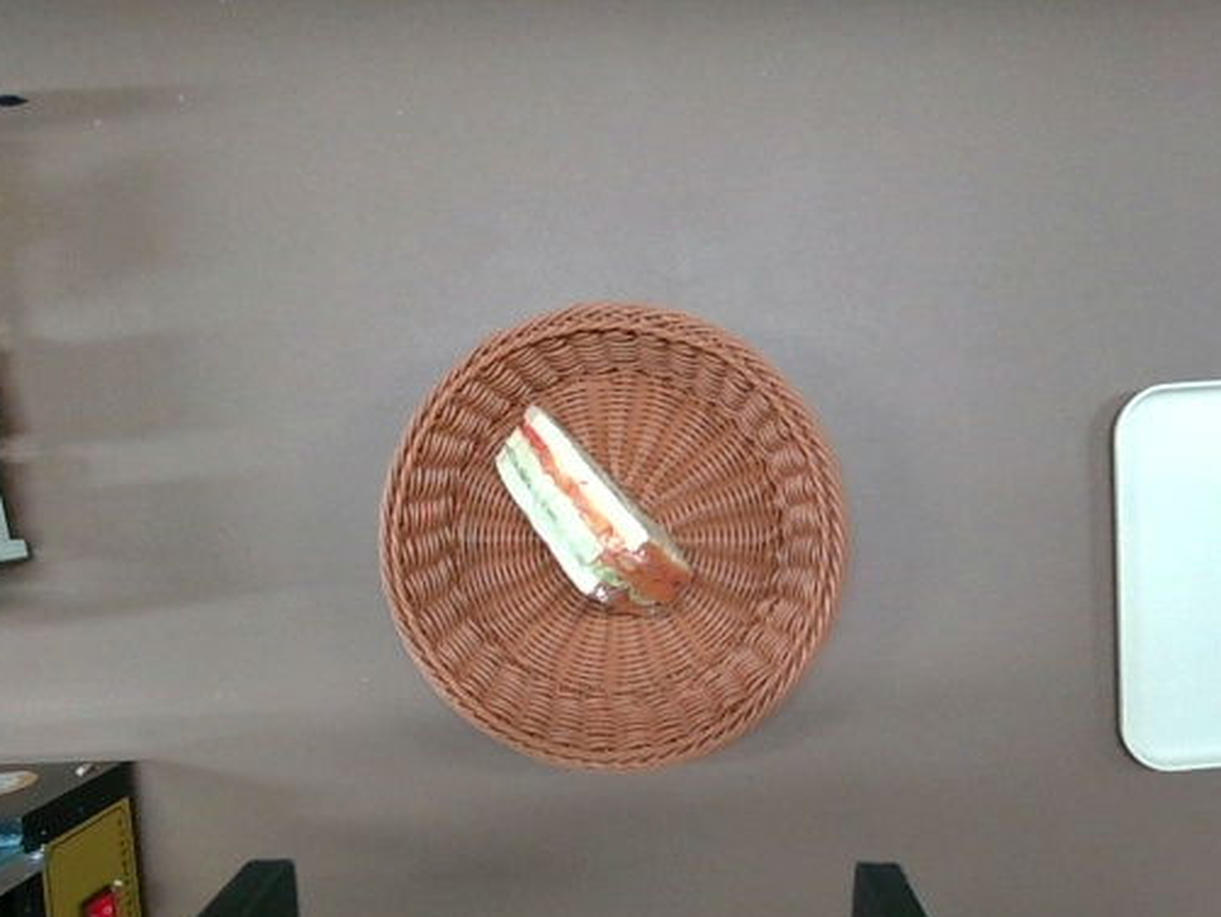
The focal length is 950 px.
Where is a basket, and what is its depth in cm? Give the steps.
Pixel: (453, 638)
Opposite edges: (380, 536), (847, 536)
Apparent span = 847 − 380 = 467 px
Actual span ≈ 29.2 cm
Depth = focal length × actual span / apparent span = 950 × 29.2 / 467 = 59.4 cm
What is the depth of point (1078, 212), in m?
0.62
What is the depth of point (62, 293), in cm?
63.1
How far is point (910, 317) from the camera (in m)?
0.63
